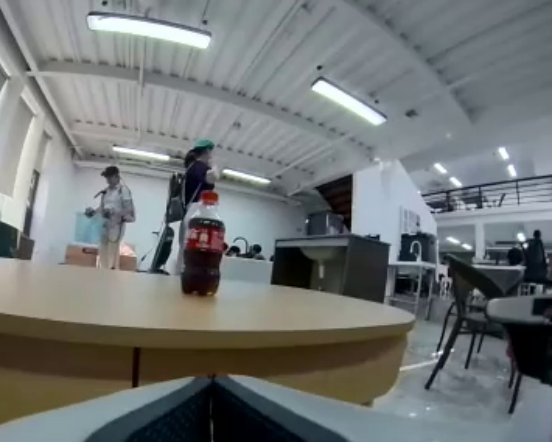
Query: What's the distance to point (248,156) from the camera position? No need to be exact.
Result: 538 cm
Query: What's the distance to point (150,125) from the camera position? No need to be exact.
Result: 399 cm
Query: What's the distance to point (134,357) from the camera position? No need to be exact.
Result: 15 cm
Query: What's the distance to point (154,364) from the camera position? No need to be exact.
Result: 16 cm
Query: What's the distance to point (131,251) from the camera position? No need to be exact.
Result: 312 cm
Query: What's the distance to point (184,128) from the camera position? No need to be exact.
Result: 421 cm
